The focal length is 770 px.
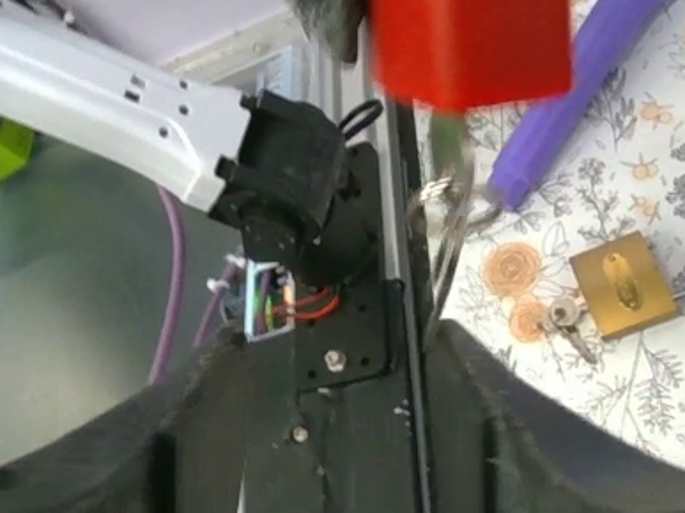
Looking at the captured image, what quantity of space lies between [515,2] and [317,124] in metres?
0.399

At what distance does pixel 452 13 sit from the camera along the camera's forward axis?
7.8 centimetres

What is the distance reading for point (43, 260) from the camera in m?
0.747

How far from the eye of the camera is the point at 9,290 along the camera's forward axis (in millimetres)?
748

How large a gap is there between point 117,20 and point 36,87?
15.13 inches

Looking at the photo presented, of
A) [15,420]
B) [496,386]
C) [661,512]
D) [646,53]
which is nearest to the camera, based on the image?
[661,512]

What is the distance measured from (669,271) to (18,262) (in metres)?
0.607

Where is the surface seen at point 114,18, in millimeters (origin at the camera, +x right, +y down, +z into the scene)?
(-230, -240, 763)

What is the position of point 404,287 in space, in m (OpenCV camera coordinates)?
(0.043, 0.021, 0.532)

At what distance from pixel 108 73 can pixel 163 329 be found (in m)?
0.254

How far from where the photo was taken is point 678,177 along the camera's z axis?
478mm

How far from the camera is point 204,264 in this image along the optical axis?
0.636m

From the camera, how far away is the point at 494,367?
11.4 cm

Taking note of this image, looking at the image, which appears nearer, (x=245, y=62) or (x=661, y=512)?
(x=661, y=512)

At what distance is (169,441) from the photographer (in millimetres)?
86

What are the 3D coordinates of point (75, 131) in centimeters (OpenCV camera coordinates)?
(-15.2, -7.1, 43.3)

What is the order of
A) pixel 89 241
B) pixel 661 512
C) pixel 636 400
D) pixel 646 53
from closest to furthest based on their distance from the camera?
1. pixel 661 512
2. pixel 636 400
3. pixel 646 53
4. pixel 89 241

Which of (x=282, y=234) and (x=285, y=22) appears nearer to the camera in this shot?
(x=282, y=234)

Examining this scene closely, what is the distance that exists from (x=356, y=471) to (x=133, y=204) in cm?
36.6

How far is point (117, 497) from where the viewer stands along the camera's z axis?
0.215 feet

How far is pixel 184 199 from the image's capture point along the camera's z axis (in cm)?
45.0

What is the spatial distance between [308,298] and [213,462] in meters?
0.455

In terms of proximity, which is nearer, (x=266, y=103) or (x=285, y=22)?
(x=266, y=103)
